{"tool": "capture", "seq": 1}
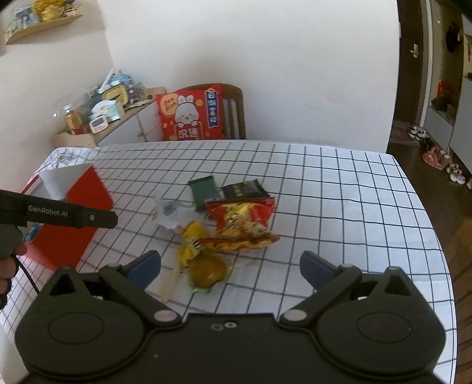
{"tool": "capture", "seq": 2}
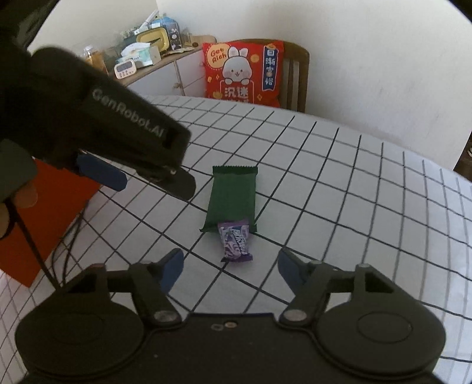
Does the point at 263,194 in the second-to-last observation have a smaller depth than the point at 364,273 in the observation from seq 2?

no

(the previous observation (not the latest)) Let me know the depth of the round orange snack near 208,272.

26.5 cm

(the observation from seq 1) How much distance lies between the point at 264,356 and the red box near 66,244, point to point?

40.4 cm

